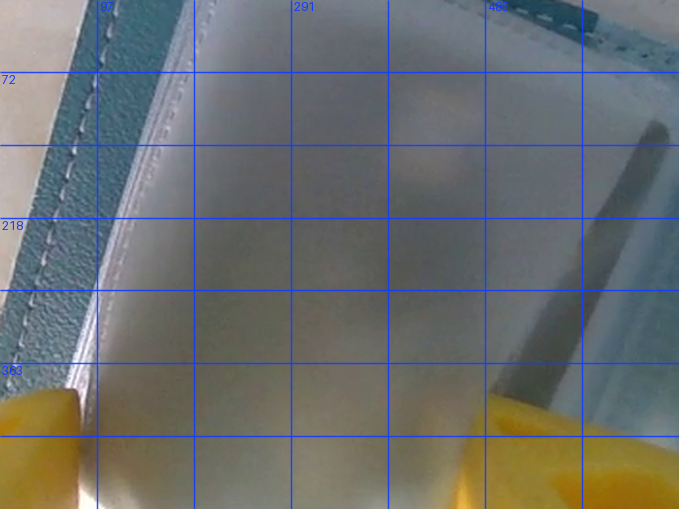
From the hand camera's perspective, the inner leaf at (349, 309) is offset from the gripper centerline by 0.8 in up.
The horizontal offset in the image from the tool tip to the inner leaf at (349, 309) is 0.4 in to the right.
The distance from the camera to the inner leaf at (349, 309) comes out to 3.2 in.
